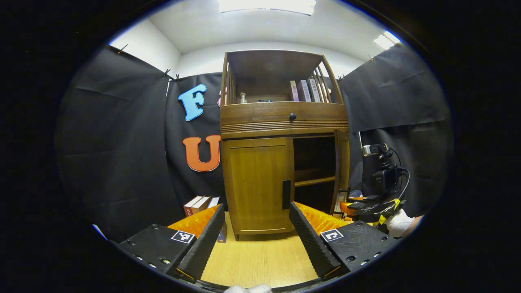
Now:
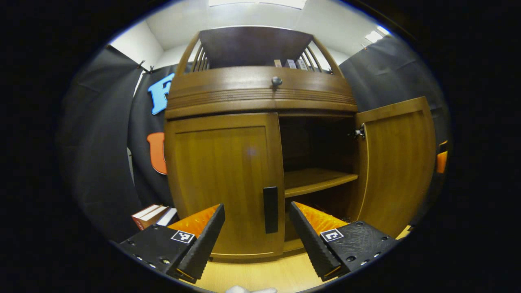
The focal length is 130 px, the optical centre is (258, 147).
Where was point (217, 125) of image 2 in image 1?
[257, 144]
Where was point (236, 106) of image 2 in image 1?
[268, 133]
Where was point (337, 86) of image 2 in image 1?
[335, 113]
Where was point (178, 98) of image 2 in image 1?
[229, 124]
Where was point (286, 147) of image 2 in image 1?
[298, 152]
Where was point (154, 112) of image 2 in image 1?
[187, 119]
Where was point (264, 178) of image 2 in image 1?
[283, 177]
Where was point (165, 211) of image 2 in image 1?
[209, 200]
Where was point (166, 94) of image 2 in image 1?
[197, 103]
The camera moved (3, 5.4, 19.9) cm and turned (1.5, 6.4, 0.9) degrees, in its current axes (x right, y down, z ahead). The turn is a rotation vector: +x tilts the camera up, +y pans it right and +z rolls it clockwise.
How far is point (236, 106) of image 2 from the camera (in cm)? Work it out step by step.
Match in image 1: (268, 133)
Lens distortion: too large to triangulate
Estimated depth ≈ 26.1 cm
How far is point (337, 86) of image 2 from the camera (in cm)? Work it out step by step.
Match in image 1: (335, 113)
Lens distortion: too large to triangulate
Estimated depth ≈ 29.9 cm
